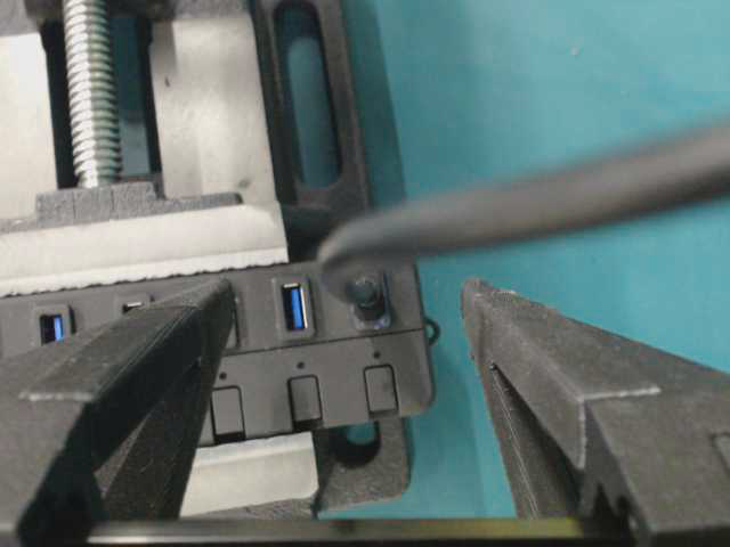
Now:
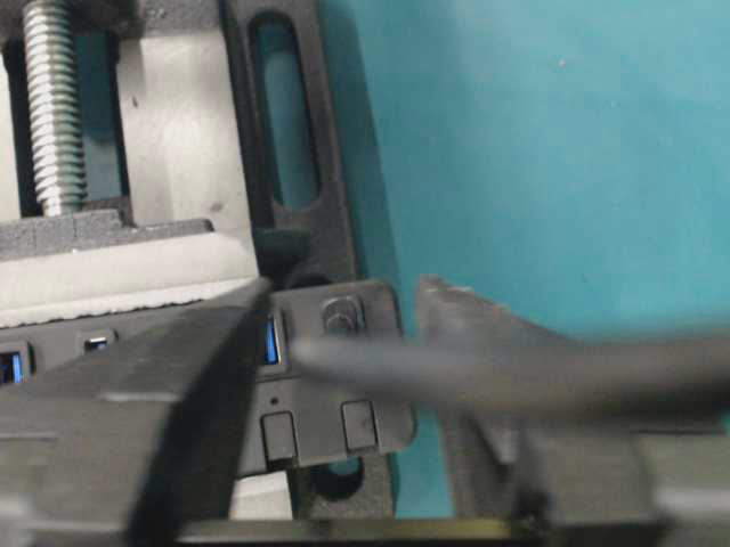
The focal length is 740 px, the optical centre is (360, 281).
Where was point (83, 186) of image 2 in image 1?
[119, 160]
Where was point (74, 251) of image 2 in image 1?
[111, 220]
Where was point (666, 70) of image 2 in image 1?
[675, 60]
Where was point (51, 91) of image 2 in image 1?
[89, 69]
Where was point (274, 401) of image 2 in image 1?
[300, 365]
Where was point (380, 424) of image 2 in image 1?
[400, 389]
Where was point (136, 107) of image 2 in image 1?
[168, 87]
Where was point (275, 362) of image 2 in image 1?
[302, 329]
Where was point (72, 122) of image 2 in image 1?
[108, 99]
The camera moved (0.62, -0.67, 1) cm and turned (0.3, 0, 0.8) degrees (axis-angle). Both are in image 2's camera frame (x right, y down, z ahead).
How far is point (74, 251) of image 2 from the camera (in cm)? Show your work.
Match in image 1: (111, 220)
Lens distortion: small
Corrected for the turn = (111, 220) rotated by (-0.3, 0, -0.8) degrees = (110, 227)
Shift in x = 110 - 74 = 36 px
Pixels from centre = 110 - 360 = -250 px
Depth = (focal length * move right - pixels from centre * move ahead) / shift = (740 * 0.62 - (-250) * 1) / 36 = (458.8 - (-250)) / 36 = 708.8 / 36 = 19.7 cm
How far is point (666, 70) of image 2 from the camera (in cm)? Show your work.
Match in image 1: (675, 60)
Lens distortion: small
Corrected for the turn = (675, 60) rotated by (-0.3, 0, -0.8) degrees = (671, 60)
Shift in y = 60 - 70 = -10 px
Pixels from centre = 60 - 281 = -221 px
Depth = (focal length * move down - pixels from centre * move ahead) / shift = (740 * (-0.67) - (-221) * 1) / (-10) = (-495.8 - (-221)) / (-10) = -274.8 / (-10) = 27.5 cm
